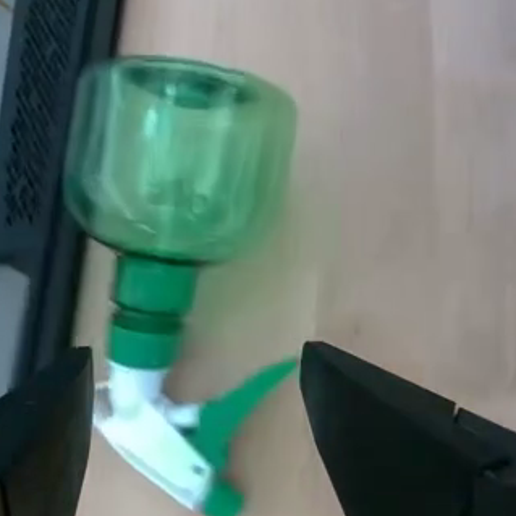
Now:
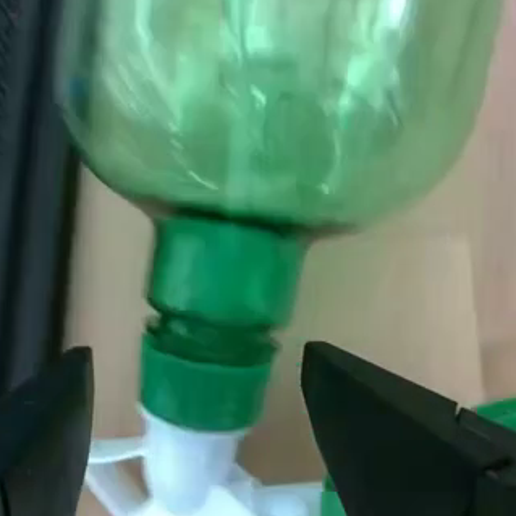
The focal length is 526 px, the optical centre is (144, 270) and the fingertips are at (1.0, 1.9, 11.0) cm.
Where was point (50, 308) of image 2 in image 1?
[66, 303]
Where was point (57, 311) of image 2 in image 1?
[70, 306]
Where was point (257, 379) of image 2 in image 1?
[172, 341]
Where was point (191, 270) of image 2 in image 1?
[137, 285]
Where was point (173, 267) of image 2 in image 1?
[127, 283]
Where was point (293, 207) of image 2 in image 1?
[190, 252]
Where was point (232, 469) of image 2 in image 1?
[158, 394]
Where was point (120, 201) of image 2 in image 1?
[101, 244]
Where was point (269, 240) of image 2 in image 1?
[179, 268]
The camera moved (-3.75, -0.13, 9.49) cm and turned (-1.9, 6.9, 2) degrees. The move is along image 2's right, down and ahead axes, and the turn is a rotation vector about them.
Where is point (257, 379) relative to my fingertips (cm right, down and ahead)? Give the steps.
In image 1: (172, 341)
Lens distortion: small
Without the rotation = (172, 341) rotated by (1.9, -6.9, -2) degrees = (111, 323)
Disparity in x = 111 - 257 = -146 px
Pixels from centre = 111 - 144 = -33 px
Depth = (focal length * move right - pixels from centre * move ahead) / disparity = (526 * (-3.75) - (-33) * 9.49) / (-146) = (-1972.5 - (-313.17)) / (-146) = -1659.33 / (-146) = 11.4 cm
Right of the camera = (x - centre x) * depth / focal length = (257 - 144) * 11.4 / 526 = 2.4 cm
Down from the camera = (y - centre y) * depth / focal length = (379 - 270) * 11.4 / 526 = 2.4 cm
Offset = (right, down, depth) - fingertips = (2.4, 2.4, 11.4) - (1.0, 1.9, 11.0) = (1.4, 0.5, 0.4) cm
Between the fingers? yes
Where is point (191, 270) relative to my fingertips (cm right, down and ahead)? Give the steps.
In image 1: (137, 285)
Lens distortion: small
Without the rotation = (137, 285) rotated by (1.9, -6.9, -2) degrees = (73, 269)
Disparity in x = 73 - 191 = -118 px
Pixels from centre = 73 - 144 = -71 px
Depth = (focal length * move right - pixels from centre * move ahead) / disparity = (526 * (-3.75) - (-71) * 9.49) / (-118) = (-1972.5 - (-673.79)) / (-118) = -1298.71 / (-118) = 11.0 cm
Right of the camera = (x - centre x) * depth / focal length = (191 - 144) * 11.0 / 526 = 1.0 cm
Down from the camera = (y - centre y) * depth / focal length = (270 - 270) * 11.0 / 526 = 0.0 cm
Offset = (right, down, depth) - fingertips = (1.0, 0.0, 11.0) - (1.0, 1.9, 11.0) = (0.0, -1.9, 0.0) cm
Between the fingers? maybe
